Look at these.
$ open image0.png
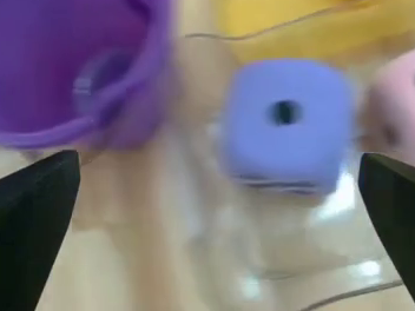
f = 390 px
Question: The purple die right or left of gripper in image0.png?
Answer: Right.

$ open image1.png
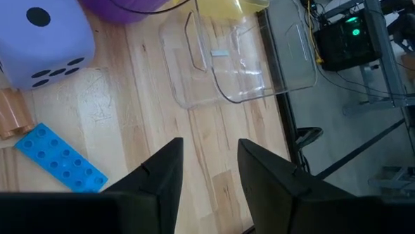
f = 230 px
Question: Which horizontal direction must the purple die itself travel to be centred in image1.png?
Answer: Right.

